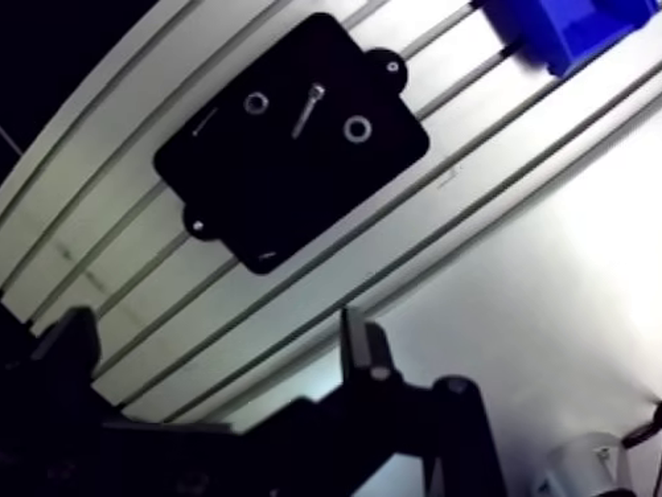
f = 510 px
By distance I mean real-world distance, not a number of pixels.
dist the spot at (151, 101) to the spot at (533, 139): 34.4 cm
the spot at (570, 209) depth estimate: 44.8 cm
the spot at (53, 213) → the spot at (620, 250) length: 58.0 cm
depth at the spot at (620, 250): 46.4 cm
